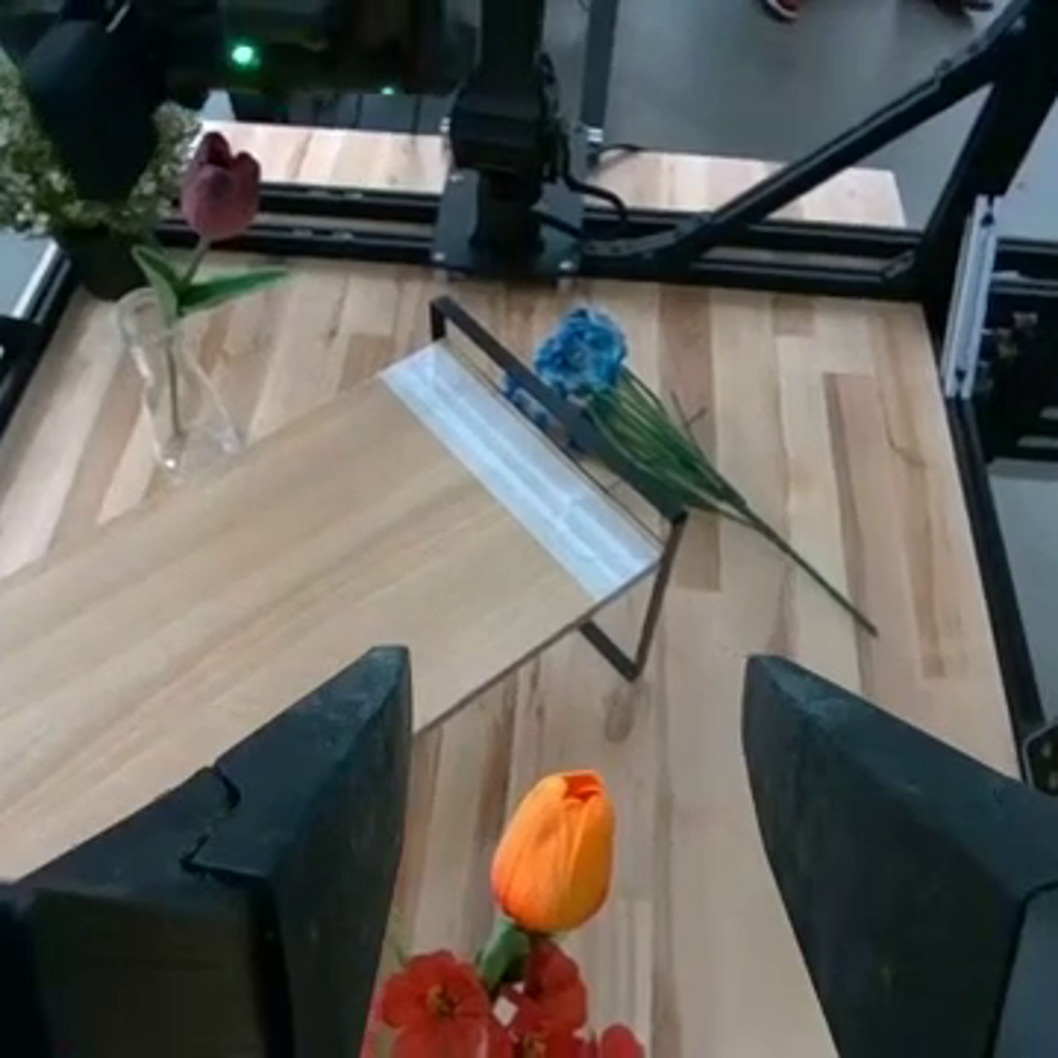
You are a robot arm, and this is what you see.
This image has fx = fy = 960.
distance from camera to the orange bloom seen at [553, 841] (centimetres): 28.6
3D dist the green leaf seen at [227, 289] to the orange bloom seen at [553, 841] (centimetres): 37.6
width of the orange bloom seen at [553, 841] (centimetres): 3.5
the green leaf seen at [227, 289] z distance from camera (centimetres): 53.0
